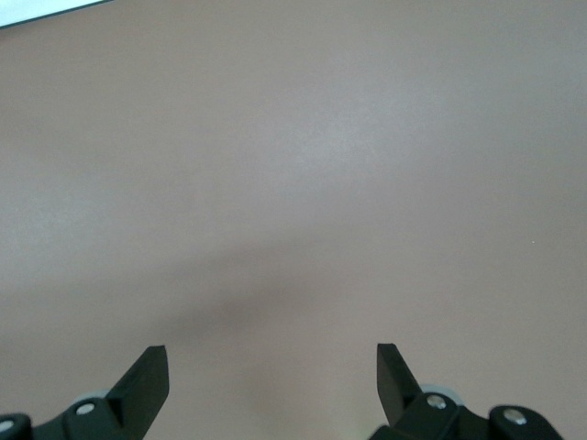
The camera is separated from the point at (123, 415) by 11.8 centimeters.
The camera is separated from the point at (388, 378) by 13.0 centimeters.
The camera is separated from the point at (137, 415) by 12.5 centimeters.
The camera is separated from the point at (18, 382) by 68.1 centimeters.
